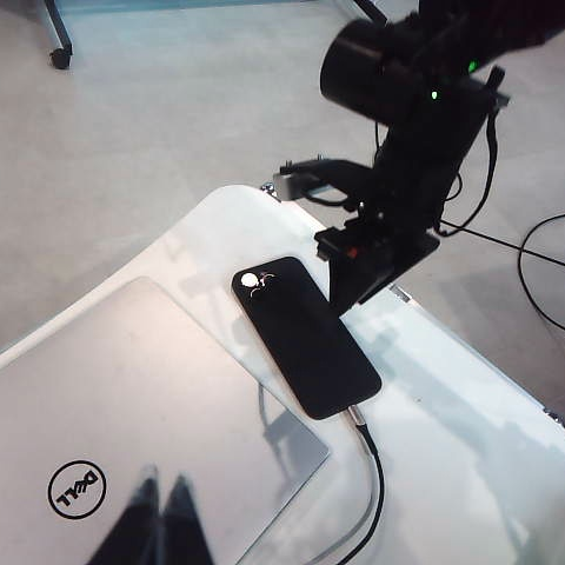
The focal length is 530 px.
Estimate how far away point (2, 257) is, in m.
1.323
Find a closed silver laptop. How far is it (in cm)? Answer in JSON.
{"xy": [78, 437], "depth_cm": 40.2}
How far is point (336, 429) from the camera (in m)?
0.460
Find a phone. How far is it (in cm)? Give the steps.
Pixel: (306, 336)
Edge pixels: (261, 265), (349, 405)
Span in pixels = sqrt((349 - 261)**2 + (405 - 265)**2) = 165 px
Actual span ~ 16.1 cm
Depth = focal length * actual span / span in pixels = 530 * 16.1 / 165 = 51.7 cm
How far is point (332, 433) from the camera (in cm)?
45.8
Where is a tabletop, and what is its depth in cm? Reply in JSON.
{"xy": [465, 412], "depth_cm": 48.8}
